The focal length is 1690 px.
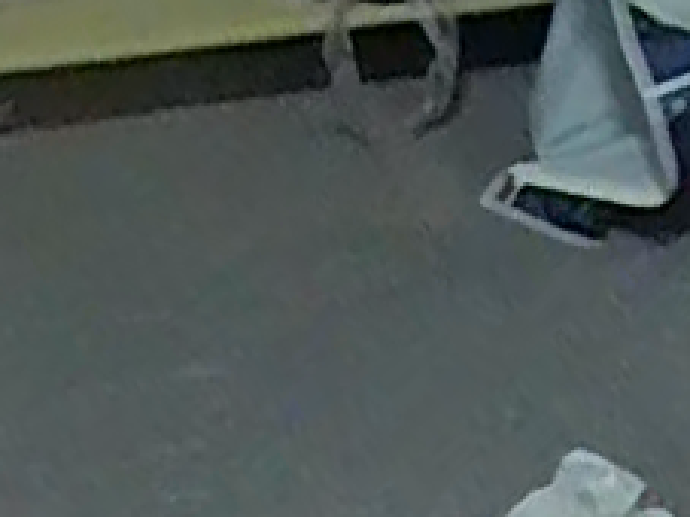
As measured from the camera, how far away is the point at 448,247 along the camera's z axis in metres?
1.651

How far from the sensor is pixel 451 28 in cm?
163.1

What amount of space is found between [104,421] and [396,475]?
289mm

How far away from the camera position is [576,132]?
5.198 feet

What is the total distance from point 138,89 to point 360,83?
21.6cm

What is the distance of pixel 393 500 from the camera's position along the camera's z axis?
1621 mm

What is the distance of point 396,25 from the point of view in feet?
5.390

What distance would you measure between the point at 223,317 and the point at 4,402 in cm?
24.1

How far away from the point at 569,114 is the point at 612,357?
239 millimetres

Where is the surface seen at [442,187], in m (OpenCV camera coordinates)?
(0.095, -0.070, 1.650)

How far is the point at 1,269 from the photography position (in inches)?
59.96

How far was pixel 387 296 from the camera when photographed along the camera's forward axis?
1661mm

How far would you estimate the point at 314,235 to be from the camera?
65.39 inches

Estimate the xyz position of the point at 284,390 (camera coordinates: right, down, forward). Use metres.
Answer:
(-0.059, 0.128, 1.644)

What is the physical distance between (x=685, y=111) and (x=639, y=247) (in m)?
0.212

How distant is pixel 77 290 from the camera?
5.121ft

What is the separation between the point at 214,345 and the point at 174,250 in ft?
0.329

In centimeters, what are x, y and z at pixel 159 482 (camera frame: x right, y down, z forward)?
(-17.3, 20.9, 158.8)
